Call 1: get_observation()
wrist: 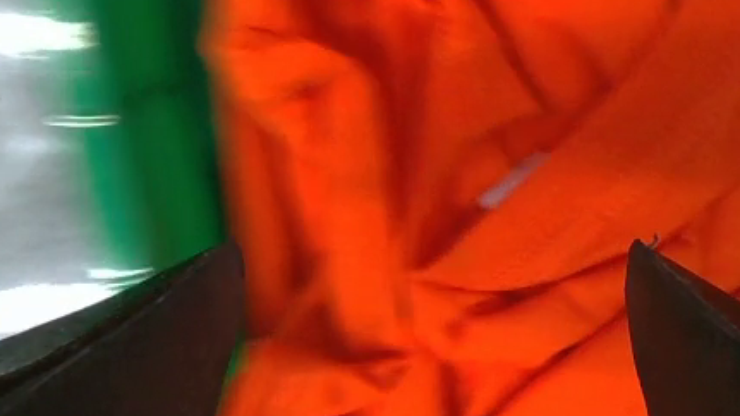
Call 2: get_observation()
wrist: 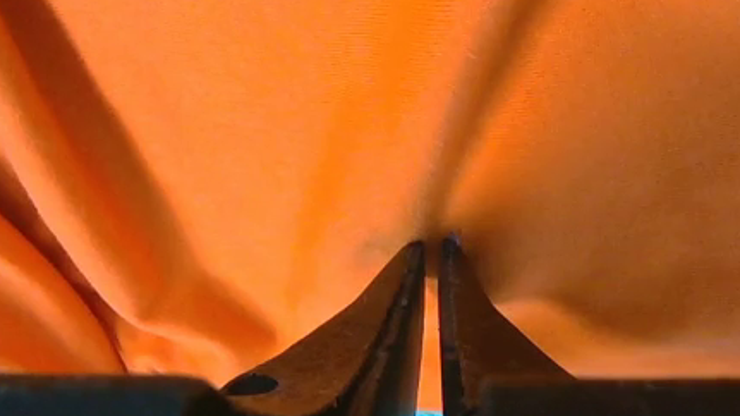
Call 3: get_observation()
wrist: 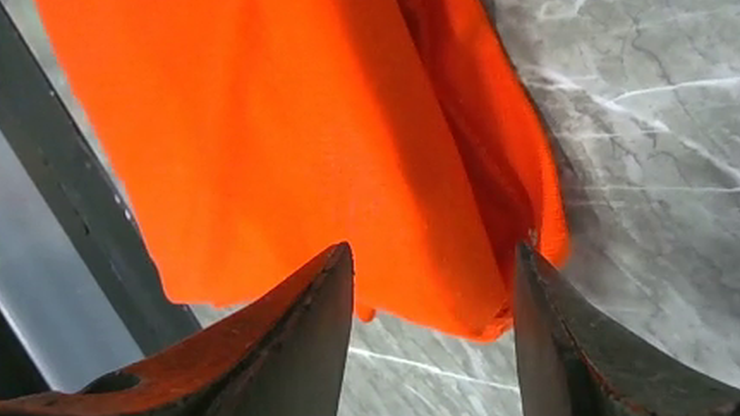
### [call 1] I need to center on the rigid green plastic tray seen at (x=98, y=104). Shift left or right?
left

